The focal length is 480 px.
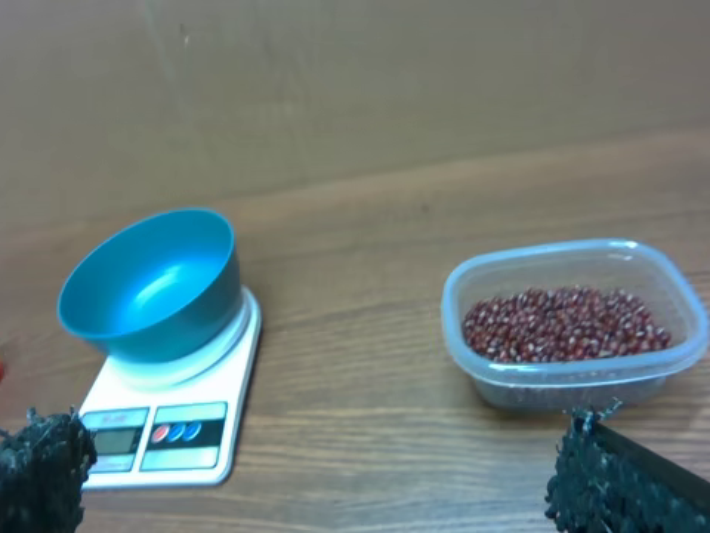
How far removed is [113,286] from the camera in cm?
46.8

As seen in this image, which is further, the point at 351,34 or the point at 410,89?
the point at 410,89

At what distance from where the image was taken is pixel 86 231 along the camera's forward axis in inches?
28.37

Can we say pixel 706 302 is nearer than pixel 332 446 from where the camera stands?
No

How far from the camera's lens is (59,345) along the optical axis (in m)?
0.527

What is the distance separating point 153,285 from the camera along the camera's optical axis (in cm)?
48.9

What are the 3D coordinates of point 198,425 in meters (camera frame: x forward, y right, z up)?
(0.381, -0.126, -0.128)

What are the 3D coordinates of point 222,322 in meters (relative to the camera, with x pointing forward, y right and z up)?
(0.419, -0.117, -0.049)

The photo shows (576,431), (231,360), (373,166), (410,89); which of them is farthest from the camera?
(373,166)

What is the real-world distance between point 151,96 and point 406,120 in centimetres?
33.6

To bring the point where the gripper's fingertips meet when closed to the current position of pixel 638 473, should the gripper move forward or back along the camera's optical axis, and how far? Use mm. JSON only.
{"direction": "back", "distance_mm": 19}

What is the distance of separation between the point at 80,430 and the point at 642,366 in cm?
29.8

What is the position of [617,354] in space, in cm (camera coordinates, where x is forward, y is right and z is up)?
(32.5, 17.3, -5.8)

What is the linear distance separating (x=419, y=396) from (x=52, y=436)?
33.2cm

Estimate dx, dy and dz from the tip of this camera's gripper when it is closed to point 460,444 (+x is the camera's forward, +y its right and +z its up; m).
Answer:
(0.253, 0.080, -0.093)

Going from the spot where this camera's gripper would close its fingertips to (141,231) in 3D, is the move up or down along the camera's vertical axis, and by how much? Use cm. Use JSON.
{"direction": "up", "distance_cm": 7.0}

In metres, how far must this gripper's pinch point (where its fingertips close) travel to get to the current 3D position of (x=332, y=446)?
0.291

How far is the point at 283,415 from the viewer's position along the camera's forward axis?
39.7cm

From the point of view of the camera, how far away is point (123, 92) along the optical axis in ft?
2.022

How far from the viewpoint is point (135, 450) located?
0.378 meters

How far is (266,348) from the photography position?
45.7cm

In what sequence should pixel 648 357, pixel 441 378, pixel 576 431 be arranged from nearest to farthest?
1. pixel 576 431
2. pixel 648 357
3. pixel 441 378

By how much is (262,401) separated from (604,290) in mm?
292

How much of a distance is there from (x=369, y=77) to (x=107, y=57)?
333 millimetres

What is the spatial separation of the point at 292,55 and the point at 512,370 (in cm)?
45.6

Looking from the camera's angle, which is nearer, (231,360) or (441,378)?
(441,378)

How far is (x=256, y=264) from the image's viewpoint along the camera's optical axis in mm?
563
